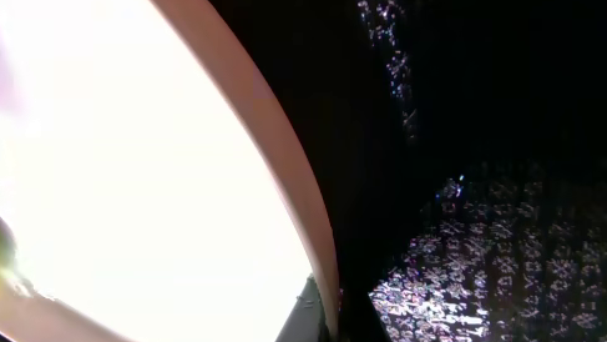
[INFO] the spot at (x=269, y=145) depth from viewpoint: 3.0 in
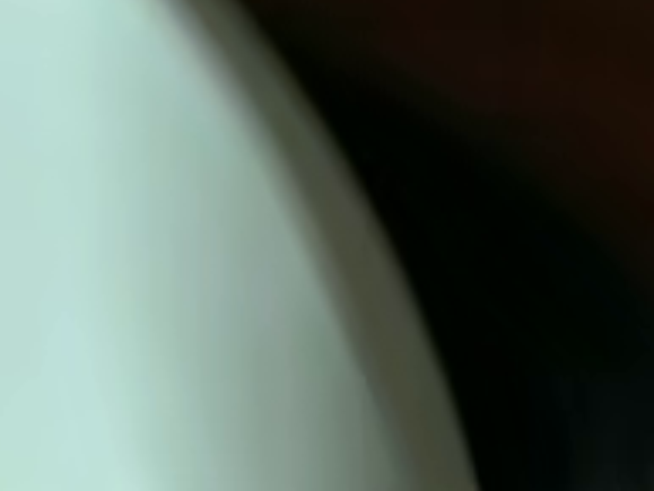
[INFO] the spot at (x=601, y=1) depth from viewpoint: 6.6 in
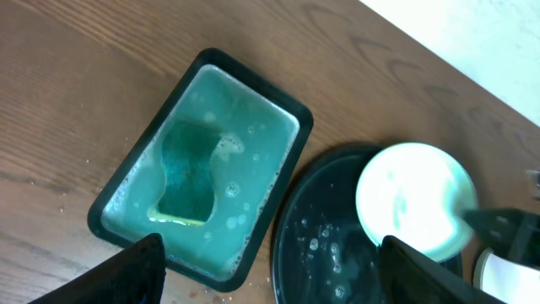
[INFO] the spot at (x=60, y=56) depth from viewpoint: 13.1 in
